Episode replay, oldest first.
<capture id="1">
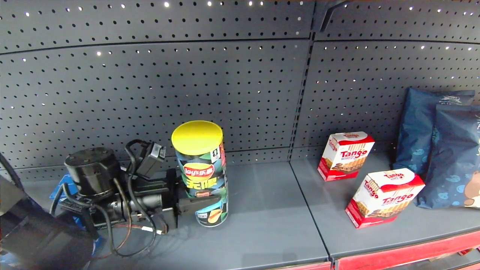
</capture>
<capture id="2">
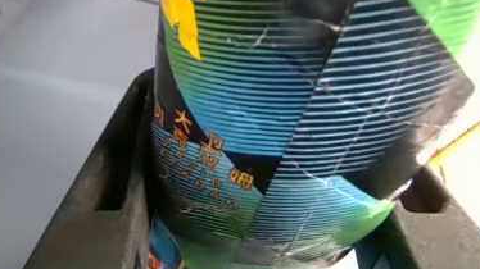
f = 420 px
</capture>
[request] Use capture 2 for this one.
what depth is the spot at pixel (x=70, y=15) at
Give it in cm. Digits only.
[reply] 31.2
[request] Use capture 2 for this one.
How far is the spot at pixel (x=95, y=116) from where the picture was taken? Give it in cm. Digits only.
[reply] 25.3
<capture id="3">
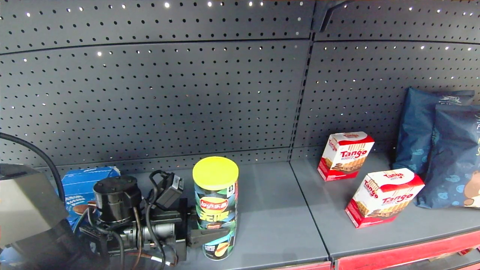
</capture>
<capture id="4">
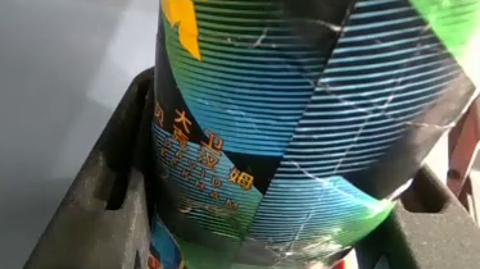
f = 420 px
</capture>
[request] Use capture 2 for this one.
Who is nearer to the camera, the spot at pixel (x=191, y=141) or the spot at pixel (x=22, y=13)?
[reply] spot at pixel (x=191, y=141)
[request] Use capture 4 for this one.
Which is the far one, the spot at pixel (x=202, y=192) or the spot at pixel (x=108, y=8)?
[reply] spot at pixel (x=108, y=8)
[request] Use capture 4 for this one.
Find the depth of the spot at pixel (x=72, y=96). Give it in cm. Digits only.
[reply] 17.5
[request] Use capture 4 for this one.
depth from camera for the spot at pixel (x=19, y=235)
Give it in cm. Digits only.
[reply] 13.9
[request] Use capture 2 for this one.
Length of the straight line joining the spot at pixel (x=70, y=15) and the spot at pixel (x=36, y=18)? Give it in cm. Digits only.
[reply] 2.5
